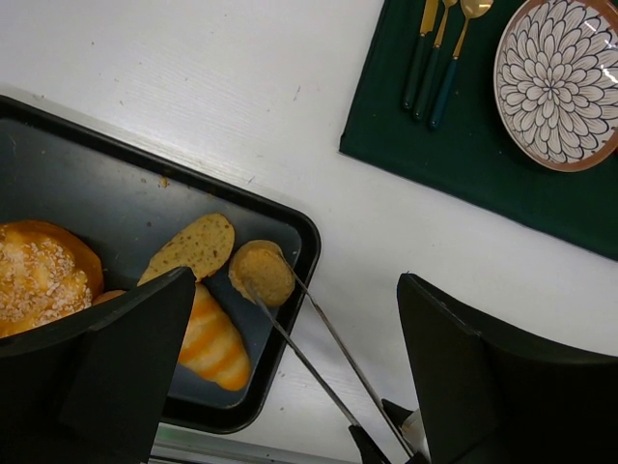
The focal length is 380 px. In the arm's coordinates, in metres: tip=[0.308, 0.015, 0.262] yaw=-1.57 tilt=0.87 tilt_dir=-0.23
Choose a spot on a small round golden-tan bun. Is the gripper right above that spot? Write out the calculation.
Small round golden-tan bun: at (262, 274)
Where the gripper would land: (241, 241)
Gap right in the picture ≈ 0.017 m
Gap up in the picture ≈ -0.029 m
Picture right, in the arm's axes = (cos(yaw), sin(yaw)) = (cos(-1.57), sin(-1.57)) = (0.001, -1.000)
Picture up, in the arm's axes = (-sin(yaw), cos(yaw)) = (1.000, 0.001)
Move = gap right × picture right + gap up × picture up = 0.017 × (0.001, -1.000) + (-0.029) × (1.000, 0.001) = (-0.029, -0.017) m
New position = tip + move = (0.308, 0.015) + (-0.029, -0.017) = (0.279, -0.002) m
Distance to move = √((-0.029)² + (-0.017)²) = 0.034 m
Lined up (within 0.02 m)? 0.034 ≥ 0.02, so no
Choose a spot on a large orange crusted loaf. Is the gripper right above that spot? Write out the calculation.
Large orange crusted loaf: at (39, 275)
Where the gripper would land: (241, 241)
Gap right in the picture ≈ -0.154 m
Gap up in the picture ≈ -0.019 m
Picture right, in the arm's axes = (cos(yaw), sin(yaw)) = (cos(-1.57), sin(-1.57)) = (0.001, -1.000)
Picture up, in the arm's axes = (-sin(yaw), cos(yaw)) = (1.000, 0.001)
Move = gap right × picture right + gap up × picture up = -0.154 × (0.001, -1.000) + (-0.019) × (1.000, 0.001) = (-0.019, 0.154) m
New position = tip + move = (0.308, 0.015) + (-0.019, 0.154) = (0.289, 0.169) m
Distance to move = √((-0.019)² + 0.154²) = 0.155 m
Lined up (within 0.02 m)? 0.155 ≥ 0.02, so no
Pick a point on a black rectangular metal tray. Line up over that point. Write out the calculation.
Black rectangular metal tray: at (88, 185)
Where the gripper would land: (241, 241)
Gap right in the picture ≈ -0.142 m
Gap up in the picture ≈ 0.054 m
Picture right, in the arm's axes = (cos(yaw), sin(yaw)) = (cos(-1.57), sin(-1.57)) = (0.001, -1.000)
Picture up, in the arm's axes = (-sin(yaw), cos(yaw)) = (1.000, 0.001)
Move = gap right × picture right + gap up × picture up = -0.142 × (0.001, -1.000) + 0.054 × (1.000, 0.001) = (0.054, 0.142) m
New position = tip + move = (0.308, 0.015) + (0.054, 0.142) = (0.362, 0.157) m
Distance to move = √(0.054² + 0.142²) = 0.152 m
Lined up before moving (within 0.02 m)? 0.152 ≥ 0.02, so no
